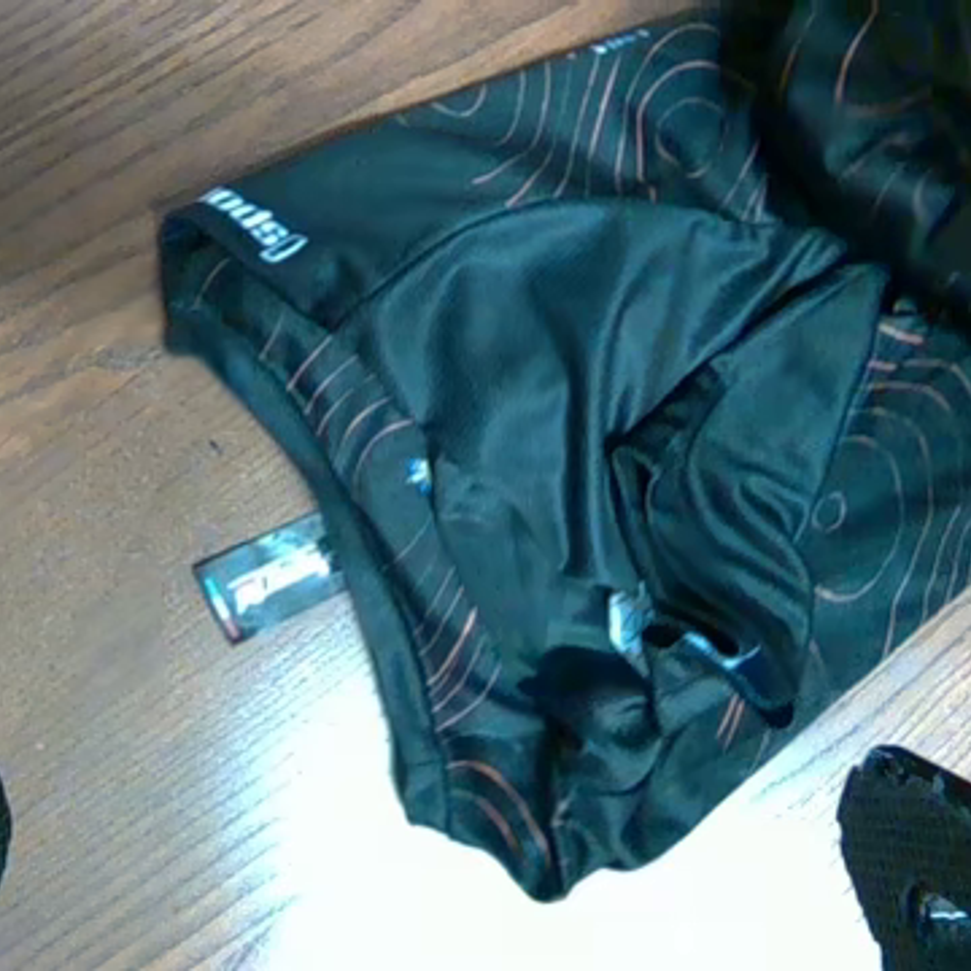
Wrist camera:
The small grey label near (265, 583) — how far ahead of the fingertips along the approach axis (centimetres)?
Counting only the direction the gripper points, the small grey label near (265, 583) is ahead of the jaw tips by 18.9 cm.

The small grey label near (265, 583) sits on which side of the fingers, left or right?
The small grey label near (265, 583) lies to the gripper's left.

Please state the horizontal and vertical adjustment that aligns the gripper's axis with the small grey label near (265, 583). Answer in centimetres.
In the gripper's frame, pointing the fingers straight at the small grey label near (265, 583) calls for a shift of 5.6 cm left and 9.3 cm down.

